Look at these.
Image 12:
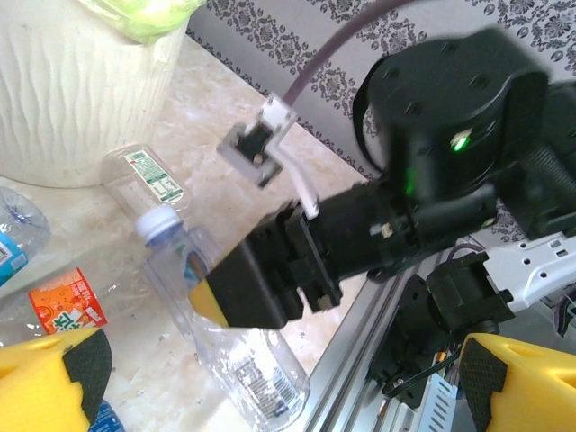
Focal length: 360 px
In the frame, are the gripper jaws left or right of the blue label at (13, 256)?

Right.

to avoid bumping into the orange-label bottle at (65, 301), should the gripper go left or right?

Right.

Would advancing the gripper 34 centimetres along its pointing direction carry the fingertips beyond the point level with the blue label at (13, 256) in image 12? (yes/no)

Yes.

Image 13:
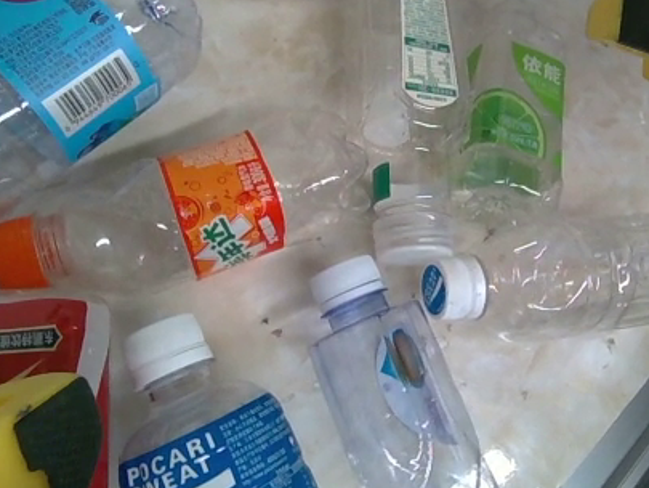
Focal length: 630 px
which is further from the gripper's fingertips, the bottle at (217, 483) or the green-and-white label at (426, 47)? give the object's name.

The green-and-white label.

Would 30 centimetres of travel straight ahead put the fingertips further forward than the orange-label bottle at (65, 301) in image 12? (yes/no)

Yes.

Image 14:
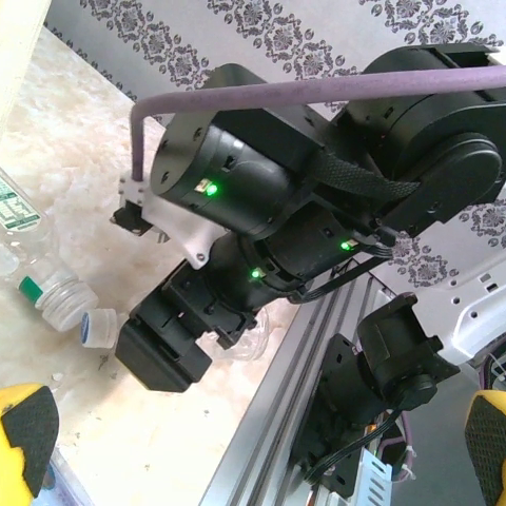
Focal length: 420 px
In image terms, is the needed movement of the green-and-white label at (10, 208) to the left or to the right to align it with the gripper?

Right.

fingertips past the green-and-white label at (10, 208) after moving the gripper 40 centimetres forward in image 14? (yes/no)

Yes.

